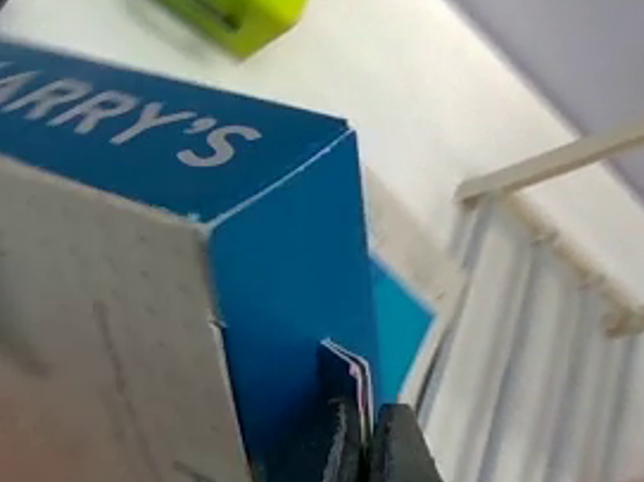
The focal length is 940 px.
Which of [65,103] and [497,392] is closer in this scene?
[65,103]

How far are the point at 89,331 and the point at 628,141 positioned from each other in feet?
1.458

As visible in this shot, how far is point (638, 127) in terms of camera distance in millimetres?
523

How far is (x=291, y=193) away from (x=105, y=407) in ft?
0.169

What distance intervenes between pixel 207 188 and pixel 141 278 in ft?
0.051

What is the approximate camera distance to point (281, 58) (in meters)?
0.562

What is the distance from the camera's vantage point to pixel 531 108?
2.320 feet

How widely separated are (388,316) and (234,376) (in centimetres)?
39.2

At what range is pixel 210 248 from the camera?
4.59 inches

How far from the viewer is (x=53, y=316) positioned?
14.6 centimetres

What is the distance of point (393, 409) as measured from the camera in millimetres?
137

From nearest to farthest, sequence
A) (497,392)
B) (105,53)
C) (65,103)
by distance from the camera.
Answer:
(65,103)
(105,53)
(497,392)

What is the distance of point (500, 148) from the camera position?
67.2cm

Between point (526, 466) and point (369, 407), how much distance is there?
0.501 meters

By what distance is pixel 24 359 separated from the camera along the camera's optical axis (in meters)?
0.160

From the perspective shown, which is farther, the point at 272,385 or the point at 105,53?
the point at 105,53

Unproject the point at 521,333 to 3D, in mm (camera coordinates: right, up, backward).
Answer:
(137, -64, -629)

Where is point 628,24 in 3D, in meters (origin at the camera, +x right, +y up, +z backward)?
(0.215, 0.151, -0.649)

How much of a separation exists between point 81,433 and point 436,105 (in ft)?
1.663

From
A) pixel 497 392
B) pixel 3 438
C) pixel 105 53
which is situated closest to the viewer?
pixel 3 438

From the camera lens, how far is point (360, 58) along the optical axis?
603mm

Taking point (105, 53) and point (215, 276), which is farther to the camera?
point (105, 53)

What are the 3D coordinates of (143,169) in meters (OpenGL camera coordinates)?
(-0.023, 0.009, -0.128)
